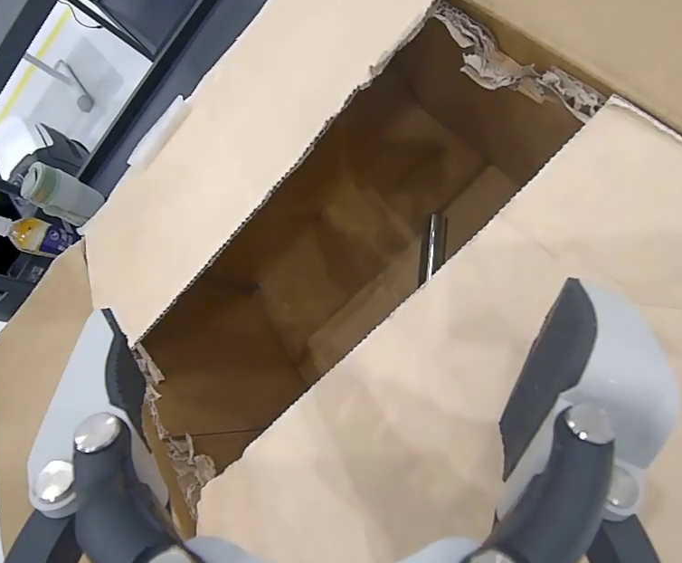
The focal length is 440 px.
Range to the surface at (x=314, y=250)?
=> About 36.8 centimetres
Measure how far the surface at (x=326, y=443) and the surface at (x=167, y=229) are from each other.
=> About 13.4 centimetres
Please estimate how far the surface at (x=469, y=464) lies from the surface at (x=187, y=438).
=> About 14.6 centimetres
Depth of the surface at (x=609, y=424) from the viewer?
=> About 7.4 centimetres
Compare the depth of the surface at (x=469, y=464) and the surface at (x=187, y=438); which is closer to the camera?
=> The surface at (x=469, y=464)
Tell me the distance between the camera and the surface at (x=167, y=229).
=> About 22.4 centimetres
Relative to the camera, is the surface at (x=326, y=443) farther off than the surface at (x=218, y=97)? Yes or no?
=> No
